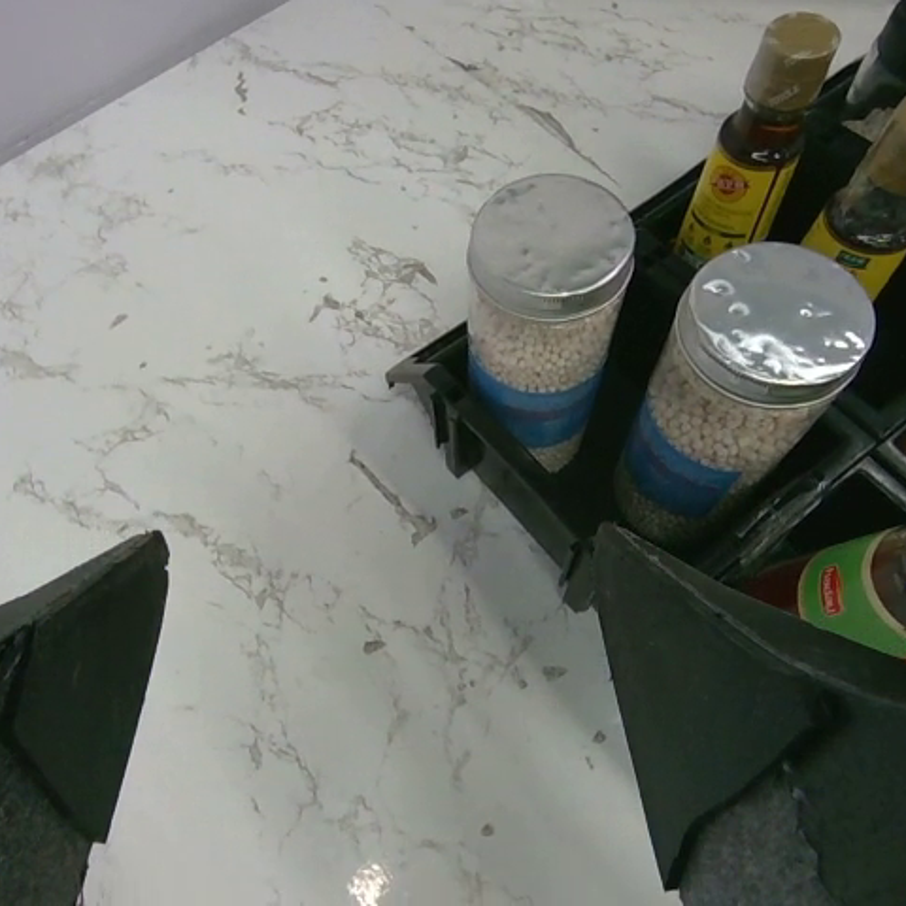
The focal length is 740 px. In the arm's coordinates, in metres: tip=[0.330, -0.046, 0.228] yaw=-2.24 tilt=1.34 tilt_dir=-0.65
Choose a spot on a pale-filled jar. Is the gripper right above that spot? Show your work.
Pale-filled jar: pixel (553, 236)
Going straight down, the gripper lands at: (439, 700)
Gap right in the image ≈ 0.054 m
Gap up in the image ≈ 0.133 m
Image right, in the arm's axes = (cos(yaw), sin(yaw)) = (cos(-2.24), sin(-2.24)) = (-0.620, -0.784)
Image up, in the arm's axes = (-sin(yaw), cos(yaw)) = (0.784, -0.620)
Move = gap right * image right + gap up * image up = 0.054 * (-0.620, -0.784) + 0.133 * (0.784, -0.620) = (0.071, -0.125) m
Target = tip + move = (0.330, -0.046) + (0.071, -0.125) = (0.401, -0.171) m
Distance to move = sqrt(0.071^2 + (-0.125)^2) = 0.144 m
Lined up (within 0.02 m)? 0.144 >= 0.02, so no
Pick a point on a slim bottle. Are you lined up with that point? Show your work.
Slim bottle: pixel (750, 165)
Going straight down, the gripper lands at: (439, 700)
Gap right in the image ≈ 0.153 m
Gap up in the image ≈ 0.210 m
Image right, in the arm's axes = (cos(yaw), sin(yaw)) = (cos(-2.24), sin(-2.24)) = (-0.620, -0.784)
Image up, in the arm's axes = (-sin(yaw), cos(yaw)) = (0.784, -0.620)
Move = gap right * image right + gap up * image up = 0.153 * (-0.620, -0.784) + 0.210 * (0.784, -0.620) = (0.070, -0.250) m
Target = tip + move = (0.330, -0.046) + (0.070, -0.250) = (0.400, -0.296) m
Distance to move = sqrt(0.070^2 + (-0.250)^2) = 0.260 m
Lined up (within 0.02 m)? 0.260 >= 0.02, so no
